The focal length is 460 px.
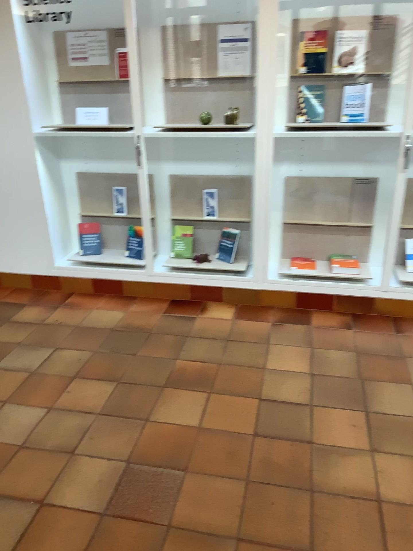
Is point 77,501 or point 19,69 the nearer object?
point 77,501

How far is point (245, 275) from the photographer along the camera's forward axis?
324cm

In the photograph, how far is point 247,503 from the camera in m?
1.70

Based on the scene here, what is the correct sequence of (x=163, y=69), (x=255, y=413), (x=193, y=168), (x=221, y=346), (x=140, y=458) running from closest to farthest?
1. (x=140, y=458)
2. (x=255, y=413)
3. (x=221, y=346)
4. (x=163, y=69)
5. (x=193, y=168)

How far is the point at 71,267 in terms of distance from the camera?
135 inches

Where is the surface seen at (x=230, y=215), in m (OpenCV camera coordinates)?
(0.18, -0.40, 3.37)

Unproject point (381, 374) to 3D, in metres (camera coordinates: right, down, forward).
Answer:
(0.93, 0.55, 2.42)

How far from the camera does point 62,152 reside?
11.3 feet

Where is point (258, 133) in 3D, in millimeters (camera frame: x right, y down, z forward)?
(355, -918, 3090)

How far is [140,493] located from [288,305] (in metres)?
1.71

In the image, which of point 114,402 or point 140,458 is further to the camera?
point 114,402

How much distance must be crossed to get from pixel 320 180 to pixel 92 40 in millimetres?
1809

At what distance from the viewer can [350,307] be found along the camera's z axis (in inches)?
121

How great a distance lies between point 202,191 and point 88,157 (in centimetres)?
90

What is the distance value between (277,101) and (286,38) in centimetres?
37

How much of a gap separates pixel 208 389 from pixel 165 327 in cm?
70

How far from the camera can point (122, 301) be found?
10.7 feet

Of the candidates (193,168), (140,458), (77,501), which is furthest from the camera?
(193,168)

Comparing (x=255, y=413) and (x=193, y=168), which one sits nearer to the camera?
(x=255, y=413)

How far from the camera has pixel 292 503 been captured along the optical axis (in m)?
1.70

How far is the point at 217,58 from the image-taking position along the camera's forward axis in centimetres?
296

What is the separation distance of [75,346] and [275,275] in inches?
56.8

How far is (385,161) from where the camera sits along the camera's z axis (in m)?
3.03
